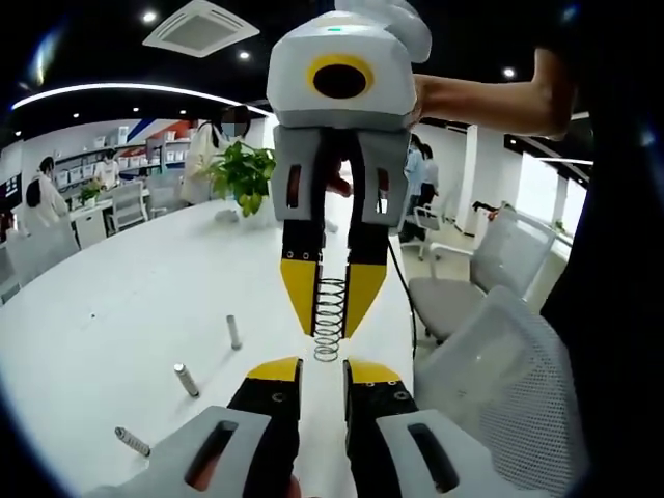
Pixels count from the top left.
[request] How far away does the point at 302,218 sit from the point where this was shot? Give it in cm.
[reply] 11.9 cm.
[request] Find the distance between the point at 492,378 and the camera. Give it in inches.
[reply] 6.8 in.
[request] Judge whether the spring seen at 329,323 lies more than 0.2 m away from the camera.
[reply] No.
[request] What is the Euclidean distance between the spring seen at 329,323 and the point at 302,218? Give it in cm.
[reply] 6.2 cm.
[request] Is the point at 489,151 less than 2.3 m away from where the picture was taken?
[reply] No.
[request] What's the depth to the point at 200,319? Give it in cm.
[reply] 32.4 cm.
